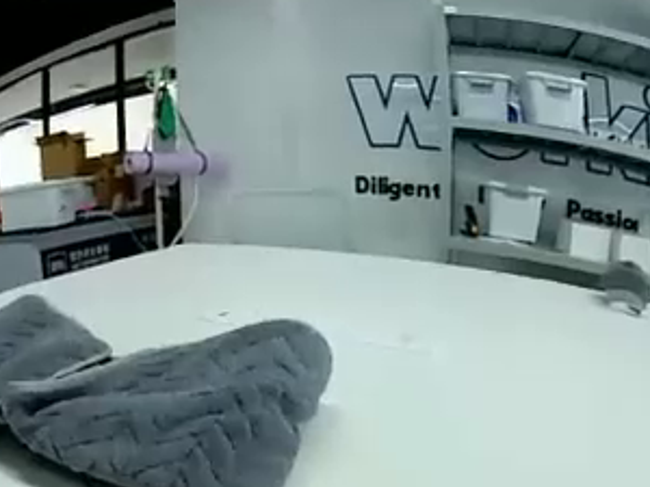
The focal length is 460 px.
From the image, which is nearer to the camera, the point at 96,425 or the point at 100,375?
the point at 96,425

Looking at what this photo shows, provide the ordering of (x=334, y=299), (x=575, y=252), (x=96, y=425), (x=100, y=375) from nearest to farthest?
1. (x=96, y=425)
2. (x=100, y=375)
3. (x=334, y=299)
4. (x=575, y=252)

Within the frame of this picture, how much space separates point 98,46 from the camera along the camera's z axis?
380.4cm

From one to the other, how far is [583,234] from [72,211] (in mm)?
2647

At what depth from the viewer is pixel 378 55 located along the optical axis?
8.758ft

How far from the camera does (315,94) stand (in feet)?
9.109

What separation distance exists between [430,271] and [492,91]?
4.722ft

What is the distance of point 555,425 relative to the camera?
33.6 centimetres

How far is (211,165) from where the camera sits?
2.907 metres

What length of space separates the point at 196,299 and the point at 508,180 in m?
2.323

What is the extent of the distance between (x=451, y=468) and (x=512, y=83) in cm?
223.5

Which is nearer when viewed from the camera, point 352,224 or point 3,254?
point 3,254

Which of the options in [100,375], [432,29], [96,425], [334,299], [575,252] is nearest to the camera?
[96,425]

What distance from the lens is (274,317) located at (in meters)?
0.592

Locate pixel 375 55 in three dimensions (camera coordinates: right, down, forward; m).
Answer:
(0.363, -1.172, 2.669)

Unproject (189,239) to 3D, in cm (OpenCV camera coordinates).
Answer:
(-90.3, -4.1, 300.3)

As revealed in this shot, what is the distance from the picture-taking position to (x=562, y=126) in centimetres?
181.1

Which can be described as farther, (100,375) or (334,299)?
(334,299)

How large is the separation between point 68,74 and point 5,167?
1462 mm

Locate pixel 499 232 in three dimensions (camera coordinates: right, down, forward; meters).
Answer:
(0.876, -0.091, 2.191)

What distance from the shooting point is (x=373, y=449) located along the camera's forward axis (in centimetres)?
29.4

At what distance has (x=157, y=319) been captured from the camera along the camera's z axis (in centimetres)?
56.5

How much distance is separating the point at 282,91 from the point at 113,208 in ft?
4.295
